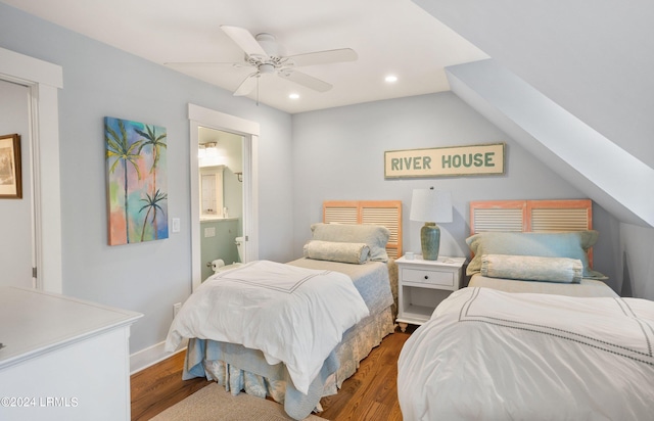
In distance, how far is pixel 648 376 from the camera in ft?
3.62

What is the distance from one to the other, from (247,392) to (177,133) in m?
2.18

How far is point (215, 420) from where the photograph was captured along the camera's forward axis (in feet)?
6.82

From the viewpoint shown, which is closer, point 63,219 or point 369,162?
point 63,219

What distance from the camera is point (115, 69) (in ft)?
8.46

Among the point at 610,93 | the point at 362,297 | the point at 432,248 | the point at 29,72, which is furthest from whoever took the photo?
the point at 432,248

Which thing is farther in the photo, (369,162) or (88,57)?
(369,162)

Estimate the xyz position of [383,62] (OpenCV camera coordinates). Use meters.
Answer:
(0.46, -1.21, 2.84)

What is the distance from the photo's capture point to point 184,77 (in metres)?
3.10

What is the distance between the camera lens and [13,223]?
2.73 meters

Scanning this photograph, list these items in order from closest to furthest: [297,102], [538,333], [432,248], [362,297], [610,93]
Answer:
[610,93] → [538,333] → [362,297] → [432,248] → [297,102]

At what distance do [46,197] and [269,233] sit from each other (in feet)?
7.45

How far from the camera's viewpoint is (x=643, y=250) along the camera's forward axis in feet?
8.18

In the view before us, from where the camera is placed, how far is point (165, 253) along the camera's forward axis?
2965 mm

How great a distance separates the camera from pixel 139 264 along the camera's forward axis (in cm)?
277

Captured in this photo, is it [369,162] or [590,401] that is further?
[369,162]

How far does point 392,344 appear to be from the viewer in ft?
10.4

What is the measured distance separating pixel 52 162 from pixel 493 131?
11.9ft

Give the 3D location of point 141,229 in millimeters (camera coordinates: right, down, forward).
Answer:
(-1464, 149, 2742)

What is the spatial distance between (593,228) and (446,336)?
249 centimetres

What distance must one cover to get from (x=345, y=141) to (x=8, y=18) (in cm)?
303

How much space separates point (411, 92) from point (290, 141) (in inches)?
65.2

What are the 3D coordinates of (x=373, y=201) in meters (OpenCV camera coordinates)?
(0.54, -0.10, 4.04)
